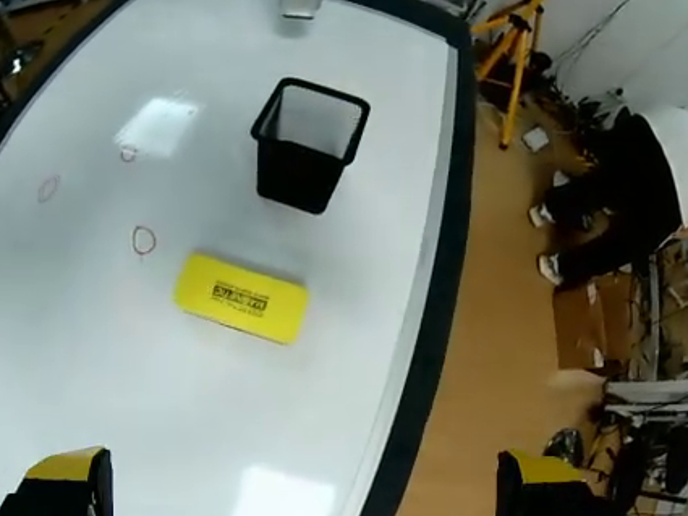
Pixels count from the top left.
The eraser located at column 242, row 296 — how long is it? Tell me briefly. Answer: Best guess, 0.110 m.
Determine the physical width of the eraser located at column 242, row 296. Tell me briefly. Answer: My estimate is 0.050 m.
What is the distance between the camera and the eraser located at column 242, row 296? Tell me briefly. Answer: 0.275 m from the camera.
